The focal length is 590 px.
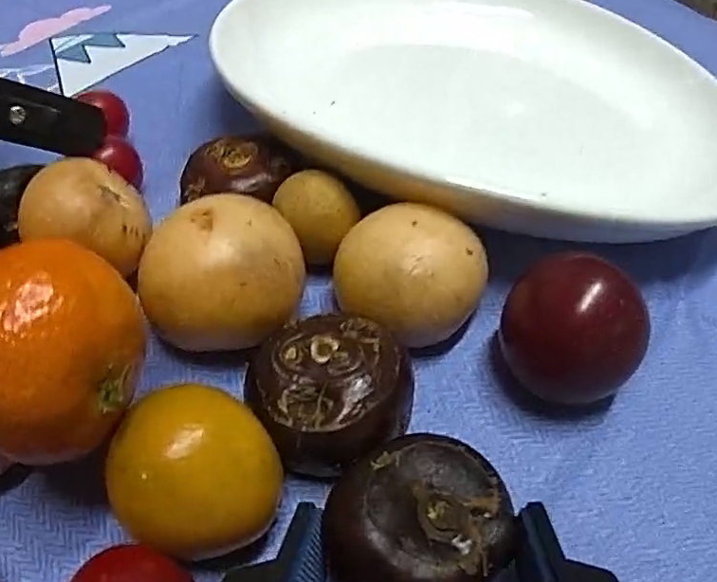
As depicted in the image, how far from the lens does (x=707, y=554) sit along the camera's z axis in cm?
12.0

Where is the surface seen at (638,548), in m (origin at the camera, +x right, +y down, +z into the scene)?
(0.070, 0.063, 0.123)

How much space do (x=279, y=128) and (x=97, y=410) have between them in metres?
0.109

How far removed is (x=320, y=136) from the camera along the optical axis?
168 millimetres

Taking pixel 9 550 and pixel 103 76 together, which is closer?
pixel 9 550

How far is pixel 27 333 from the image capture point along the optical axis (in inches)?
3.62

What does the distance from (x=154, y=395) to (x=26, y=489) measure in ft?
0.177

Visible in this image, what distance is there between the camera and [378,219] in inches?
6.31

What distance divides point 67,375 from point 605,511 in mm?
127

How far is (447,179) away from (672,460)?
0.331 ft

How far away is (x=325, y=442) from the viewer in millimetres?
123

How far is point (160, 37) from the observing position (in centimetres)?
31.9

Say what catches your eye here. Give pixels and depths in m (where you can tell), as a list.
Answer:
- plate (711, 196)
- chestnut (416, 525): 0.105 m

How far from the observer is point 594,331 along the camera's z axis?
133mm

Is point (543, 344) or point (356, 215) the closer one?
point (543, 344)

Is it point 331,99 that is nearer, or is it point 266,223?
point 266,223

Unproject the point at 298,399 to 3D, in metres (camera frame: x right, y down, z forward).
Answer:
(-0.013, 0.024, 0.127)

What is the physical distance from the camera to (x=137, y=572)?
9.1 centimetres
